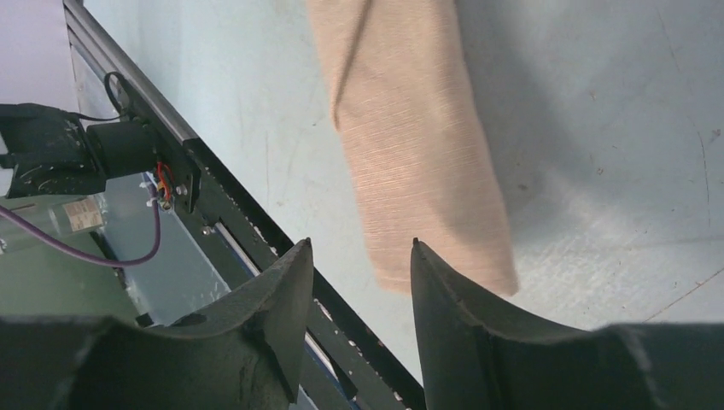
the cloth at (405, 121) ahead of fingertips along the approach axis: 6.1 centimeters
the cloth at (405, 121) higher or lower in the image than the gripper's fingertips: Higher
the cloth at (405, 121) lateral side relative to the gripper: Right
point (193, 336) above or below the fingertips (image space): Below
